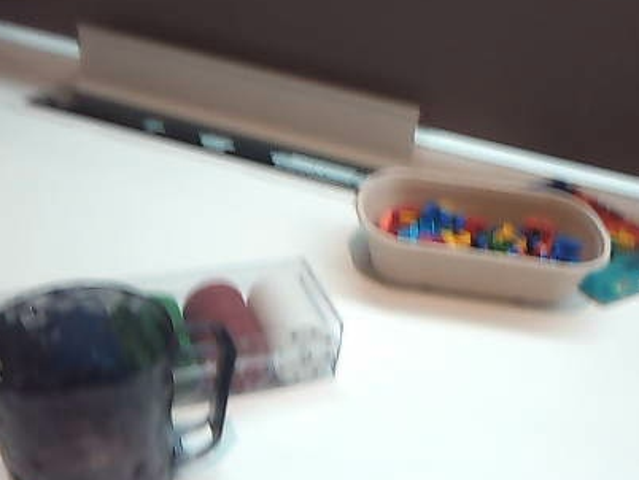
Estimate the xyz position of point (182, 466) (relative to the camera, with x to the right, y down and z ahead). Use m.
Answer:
(-0.071, 0.117, 0.375)

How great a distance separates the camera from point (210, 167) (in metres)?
0.67

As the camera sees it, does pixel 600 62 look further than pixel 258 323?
Yes

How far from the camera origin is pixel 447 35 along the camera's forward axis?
2.263 ft

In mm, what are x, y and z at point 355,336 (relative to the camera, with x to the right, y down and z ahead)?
(24, 64, 479)

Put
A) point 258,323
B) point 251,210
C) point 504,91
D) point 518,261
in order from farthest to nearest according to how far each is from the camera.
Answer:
point 504,91 > point 251,210 > point 518,261 > point 258,323

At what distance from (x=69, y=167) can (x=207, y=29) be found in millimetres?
230

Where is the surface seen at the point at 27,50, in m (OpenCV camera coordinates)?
(-0.326, -0.212, 0.864)

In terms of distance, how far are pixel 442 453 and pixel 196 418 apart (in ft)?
0.46

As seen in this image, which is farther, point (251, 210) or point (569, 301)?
point (251, 210)

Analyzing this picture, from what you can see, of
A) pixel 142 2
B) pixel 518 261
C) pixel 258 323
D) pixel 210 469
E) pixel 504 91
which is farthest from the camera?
pixel 142 2

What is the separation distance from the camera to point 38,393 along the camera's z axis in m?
0.28

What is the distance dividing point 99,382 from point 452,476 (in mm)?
196

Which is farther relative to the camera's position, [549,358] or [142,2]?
[142,2]

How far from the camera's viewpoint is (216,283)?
450 mm

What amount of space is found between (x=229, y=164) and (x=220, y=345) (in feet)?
1.16

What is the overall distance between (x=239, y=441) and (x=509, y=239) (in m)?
0.28

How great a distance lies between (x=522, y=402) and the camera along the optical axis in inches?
17.20

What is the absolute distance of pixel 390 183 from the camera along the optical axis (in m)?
0.58

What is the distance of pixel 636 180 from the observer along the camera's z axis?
2.265 feet

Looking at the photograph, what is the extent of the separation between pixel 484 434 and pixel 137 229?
1.001 feet

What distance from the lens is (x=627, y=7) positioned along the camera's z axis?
2.035 ft

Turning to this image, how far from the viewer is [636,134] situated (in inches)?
26.37
